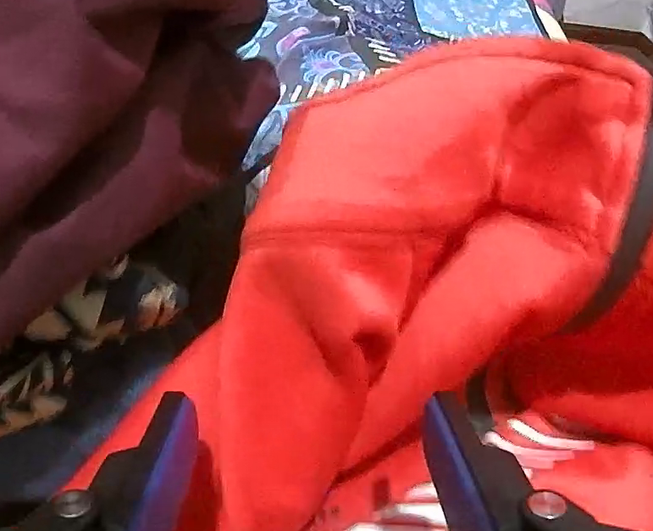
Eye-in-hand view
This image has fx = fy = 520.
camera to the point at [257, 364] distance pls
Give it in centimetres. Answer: 12.8
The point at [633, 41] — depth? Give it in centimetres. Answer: 180.7
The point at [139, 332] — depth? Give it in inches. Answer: 5.3
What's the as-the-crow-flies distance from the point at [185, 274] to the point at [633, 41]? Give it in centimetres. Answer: 235.8
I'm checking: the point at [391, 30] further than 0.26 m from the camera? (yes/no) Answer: yes
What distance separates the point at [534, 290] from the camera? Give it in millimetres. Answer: 131
